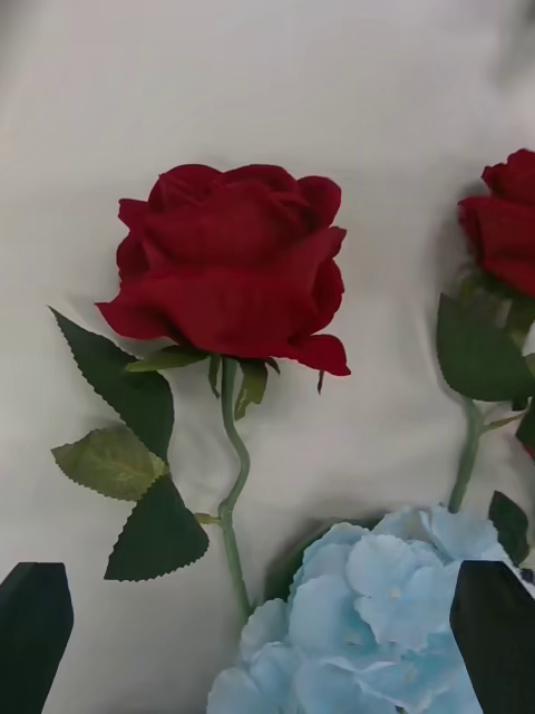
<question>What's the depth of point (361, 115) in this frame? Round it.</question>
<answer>about 0.20 m</answer>
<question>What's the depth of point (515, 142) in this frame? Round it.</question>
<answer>about 0.23 m</answer>
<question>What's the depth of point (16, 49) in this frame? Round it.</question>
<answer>about 0.15 m</answer>
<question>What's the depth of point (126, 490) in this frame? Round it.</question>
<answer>about 0.19 m</answer>
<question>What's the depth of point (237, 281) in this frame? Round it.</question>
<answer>about 0.12 m</answer>
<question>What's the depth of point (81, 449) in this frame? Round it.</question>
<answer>about 0.18 m</answer>
